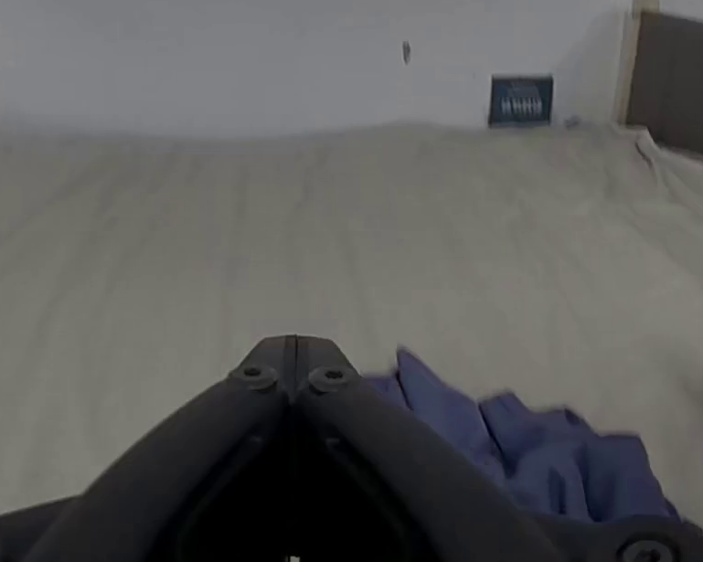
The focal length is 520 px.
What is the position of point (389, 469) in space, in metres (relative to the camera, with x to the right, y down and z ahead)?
(0.006, 0.029, 0.076)

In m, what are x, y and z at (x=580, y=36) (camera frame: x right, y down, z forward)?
(0.590, -0.566, 1.115)

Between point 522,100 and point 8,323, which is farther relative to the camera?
point 522,100

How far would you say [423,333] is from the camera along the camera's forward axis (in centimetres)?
55.8

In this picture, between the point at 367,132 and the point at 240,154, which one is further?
the point at 367,132

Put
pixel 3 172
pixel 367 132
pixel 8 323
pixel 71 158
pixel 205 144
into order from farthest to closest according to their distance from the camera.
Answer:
pixel 367 132 → pixel 205 144 → pixel 71 158 → pixel 3 172 → pixel 8 323

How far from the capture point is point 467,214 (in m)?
0.78

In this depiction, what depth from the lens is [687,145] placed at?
940 mm

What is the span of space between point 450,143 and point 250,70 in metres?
0.46

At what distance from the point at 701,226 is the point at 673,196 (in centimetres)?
10.4

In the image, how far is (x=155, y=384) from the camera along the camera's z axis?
465 millimetres

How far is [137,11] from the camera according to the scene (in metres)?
0.93

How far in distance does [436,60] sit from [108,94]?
29.97 inches

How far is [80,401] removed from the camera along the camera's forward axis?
0.43 metres

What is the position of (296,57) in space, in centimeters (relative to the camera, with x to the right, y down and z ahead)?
(-11.6, -48.2, 104.1)

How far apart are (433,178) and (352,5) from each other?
1.459ft

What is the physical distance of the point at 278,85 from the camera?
1071 mm

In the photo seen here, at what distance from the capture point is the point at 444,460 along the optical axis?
0.08 metres

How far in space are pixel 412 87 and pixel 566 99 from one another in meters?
0.42

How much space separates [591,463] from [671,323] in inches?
9.95

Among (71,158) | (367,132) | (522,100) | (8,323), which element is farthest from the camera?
(522,100)

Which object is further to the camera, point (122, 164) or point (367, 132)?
point (367, 132)

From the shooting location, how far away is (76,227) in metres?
0.68
